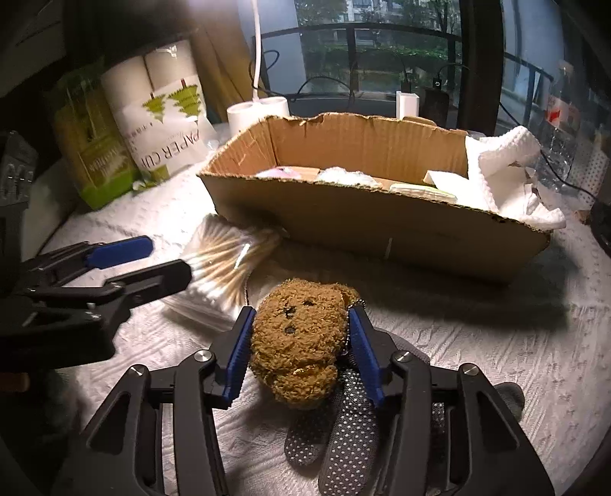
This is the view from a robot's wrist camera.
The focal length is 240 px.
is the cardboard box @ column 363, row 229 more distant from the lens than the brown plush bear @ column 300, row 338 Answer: yes
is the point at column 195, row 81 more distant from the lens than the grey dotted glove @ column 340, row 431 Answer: yes
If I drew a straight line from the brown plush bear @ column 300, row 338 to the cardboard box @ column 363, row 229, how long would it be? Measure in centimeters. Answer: 8.1
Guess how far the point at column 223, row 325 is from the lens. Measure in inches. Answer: 5.4
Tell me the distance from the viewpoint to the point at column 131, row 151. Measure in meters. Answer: 0.266
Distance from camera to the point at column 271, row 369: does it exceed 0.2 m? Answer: no
